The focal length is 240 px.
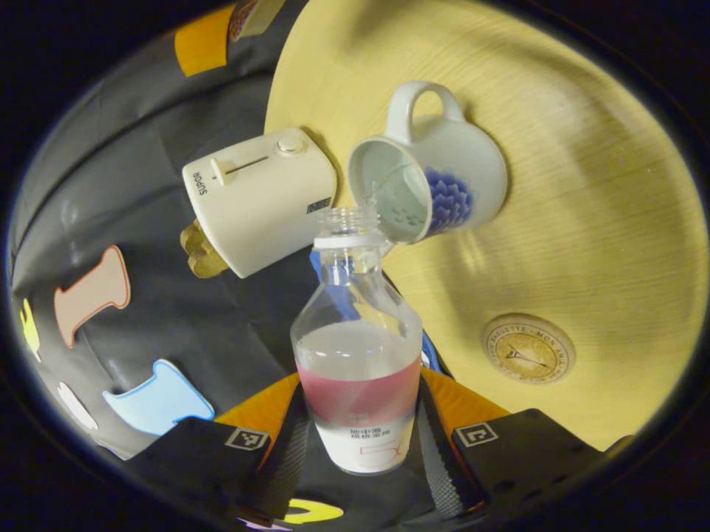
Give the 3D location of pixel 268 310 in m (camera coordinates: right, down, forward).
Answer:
(-0.152, 0.089, 0.390)

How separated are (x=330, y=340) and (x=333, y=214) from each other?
0.191 ft

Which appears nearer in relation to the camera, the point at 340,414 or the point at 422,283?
the point at 340,414

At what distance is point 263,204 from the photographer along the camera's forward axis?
0.230 meters

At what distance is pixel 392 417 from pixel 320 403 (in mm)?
35

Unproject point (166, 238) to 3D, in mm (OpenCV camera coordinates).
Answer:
(-327, -58, 314)

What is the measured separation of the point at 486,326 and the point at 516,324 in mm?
38

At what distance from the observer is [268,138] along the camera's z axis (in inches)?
9.39

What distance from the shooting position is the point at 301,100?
254mm

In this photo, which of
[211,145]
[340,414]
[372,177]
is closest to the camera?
[340,414]

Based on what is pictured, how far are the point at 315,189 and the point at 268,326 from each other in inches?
10.82

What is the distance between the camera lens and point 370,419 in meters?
0.085

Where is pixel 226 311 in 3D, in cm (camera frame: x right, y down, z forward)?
(-22.4, 8.9, 36.3)

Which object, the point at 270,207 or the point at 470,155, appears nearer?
the point at 470,155

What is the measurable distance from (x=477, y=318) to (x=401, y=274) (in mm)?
110

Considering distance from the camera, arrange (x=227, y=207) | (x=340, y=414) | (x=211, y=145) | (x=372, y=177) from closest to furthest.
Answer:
(x=340, y=414) < (x=372, y=177) < (x=227, y=207) < (x=211, y=145)

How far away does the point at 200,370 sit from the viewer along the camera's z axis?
1.028 feet

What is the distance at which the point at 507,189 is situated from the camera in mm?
132

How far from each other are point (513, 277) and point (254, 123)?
0.551 meters

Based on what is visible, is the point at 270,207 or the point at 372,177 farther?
the point at 270,207

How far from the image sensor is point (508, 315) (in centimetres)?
17.8

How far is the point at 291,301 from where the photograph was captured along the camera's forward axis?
0.408m

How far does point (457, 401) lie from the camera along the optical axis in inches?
3.40
